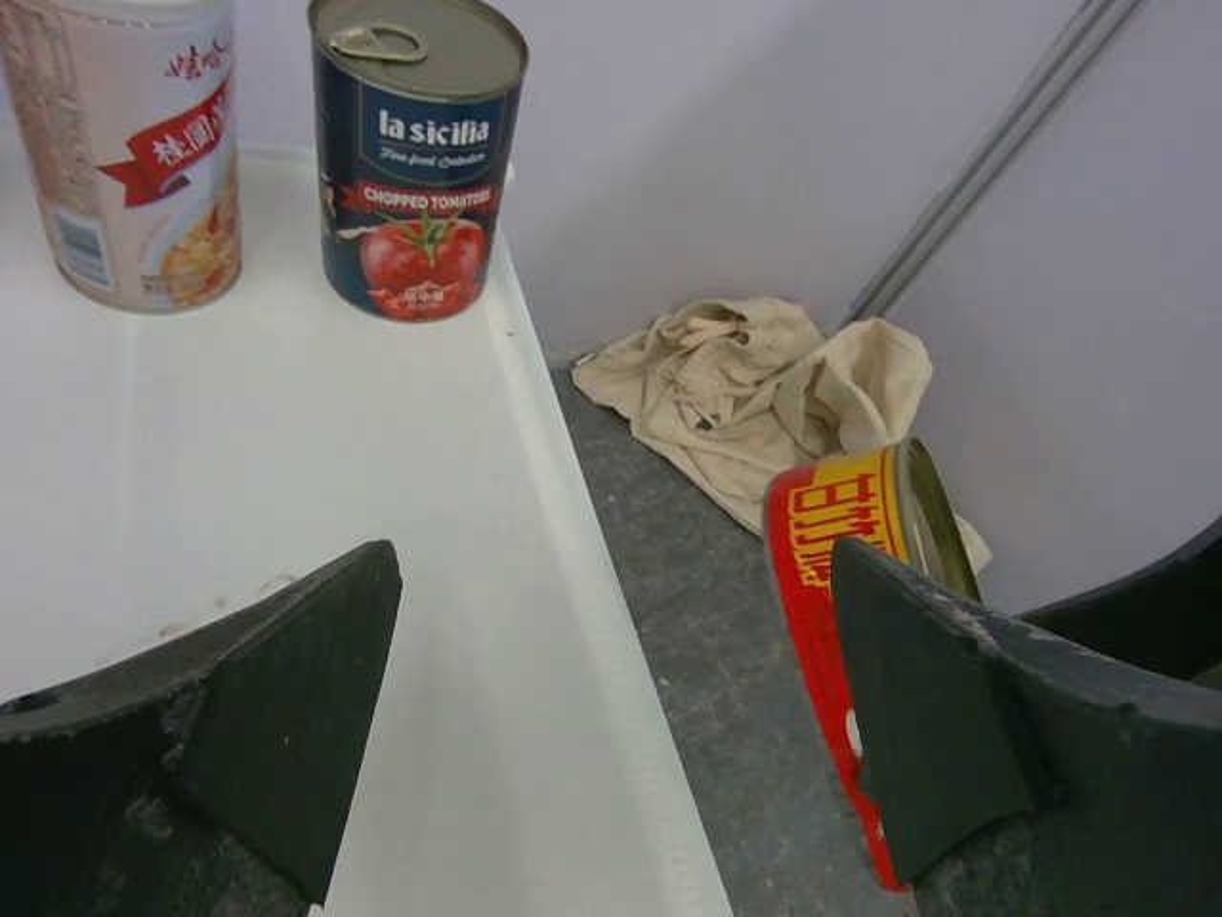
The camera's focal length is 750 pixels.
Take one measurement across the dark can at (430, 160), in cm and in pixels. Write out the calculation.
True size: about 6.8 cm
Edges: (319, 160), (506, 160)
Size in pixels = 506 - 319 = 187 px
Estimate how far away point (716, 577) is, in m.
0.69
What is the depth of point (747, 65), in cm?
56.9
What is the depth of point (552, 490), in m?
0.29
